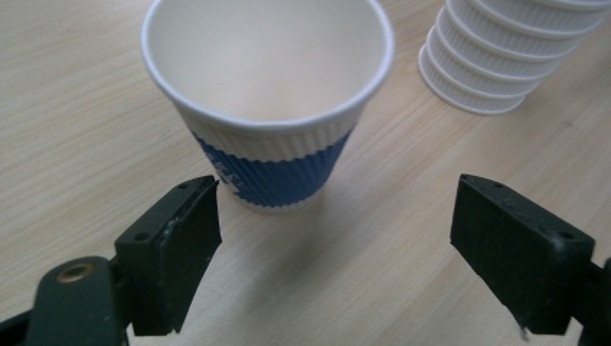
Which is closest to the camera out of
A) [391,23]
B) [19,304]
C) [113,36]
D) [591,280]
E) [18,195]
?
[591,280]

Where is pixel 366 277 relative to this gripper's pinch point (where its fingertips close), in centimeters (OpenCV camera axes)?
(2.0, 4.4, 4.0)

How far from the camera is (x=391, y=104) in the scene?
8.19 inches

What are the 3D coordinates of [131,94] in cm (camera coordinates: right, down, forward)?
(-10.9, -4.9, 19.5)

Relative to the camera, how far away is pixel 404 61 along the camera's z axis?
22.9cm

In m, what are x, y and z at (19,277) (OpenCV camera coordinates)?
(-0.131, 0.048, 0.142)

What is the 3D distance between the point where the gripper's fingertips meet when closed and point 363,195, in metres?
0.066

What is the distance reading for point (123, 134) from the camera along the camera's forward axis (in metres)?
0.181

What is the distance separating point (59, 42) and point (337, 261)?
23.1 centimetres

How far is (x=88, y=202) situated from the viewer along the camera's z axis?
0.161 meters

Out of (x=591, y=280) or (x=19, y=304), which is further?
(x=19, y=304)

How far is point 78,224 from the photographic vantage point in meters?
0.156

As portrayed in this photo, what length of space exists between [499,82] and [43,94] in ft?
0.902

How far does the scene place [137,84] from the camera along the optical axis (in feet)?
0.651

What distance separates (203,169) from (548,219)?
0.511 ft

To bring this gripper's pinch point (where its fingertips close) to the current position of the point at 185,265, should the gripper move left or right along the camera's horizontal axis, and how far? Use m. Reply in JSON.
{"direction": "left", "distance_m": 0.040}

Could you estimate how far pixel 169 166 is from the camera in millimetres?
174

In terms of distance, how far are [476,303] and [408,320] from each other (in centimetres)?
3.6

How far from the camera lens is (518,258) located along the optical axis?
6.0 cm

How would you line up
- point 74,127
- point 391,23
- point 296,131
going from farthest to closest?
point 391,23
point 74,127
point 296,131

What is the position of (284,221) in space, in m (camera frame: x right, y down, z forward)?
(-0.011, 0.025, 0.165)

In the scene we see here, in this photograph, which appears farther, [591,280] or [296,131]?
[296,131]

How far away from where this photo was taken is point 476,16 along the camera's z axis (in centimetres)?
16.6

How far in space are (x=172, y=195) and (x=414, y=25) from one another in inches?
9.45

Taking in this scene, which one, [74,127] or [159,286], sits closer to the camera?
[159,286]

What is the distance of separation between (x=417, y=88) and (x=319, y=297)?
0.154 m

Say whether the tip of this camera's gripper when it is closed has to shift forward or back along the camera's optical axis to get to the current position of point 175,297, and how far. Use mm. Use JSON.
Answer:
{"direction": "back", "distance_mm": 41}
